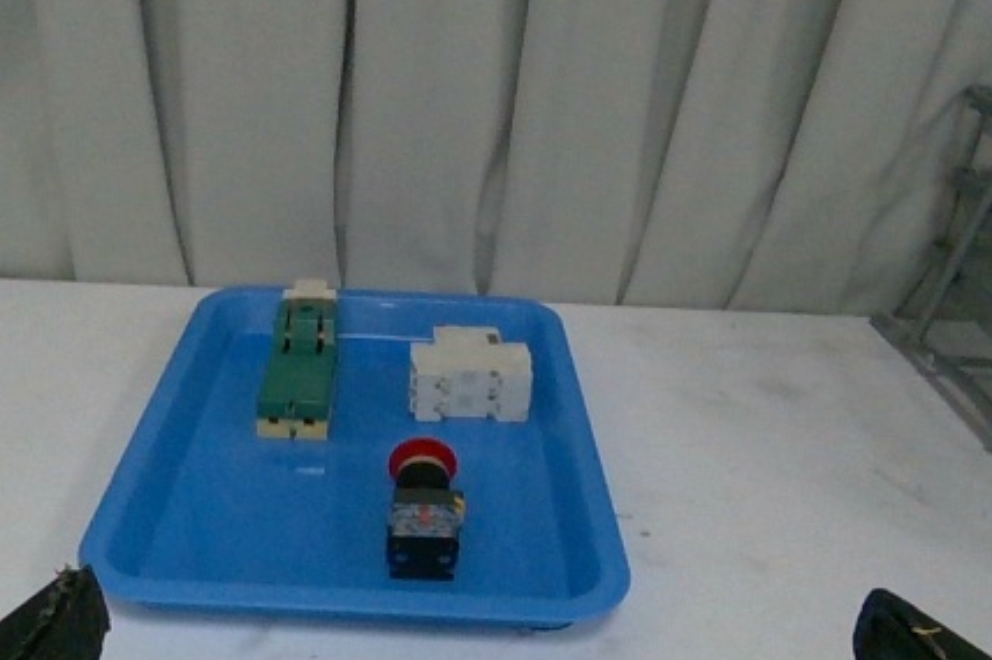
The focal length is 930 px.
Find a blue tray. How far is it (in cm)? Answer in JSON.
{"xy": [184, 515], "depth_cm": 51.9}
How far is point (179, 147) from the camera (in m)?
0.691
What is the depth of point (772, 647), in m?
0.452
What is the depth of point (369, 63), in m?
0.638
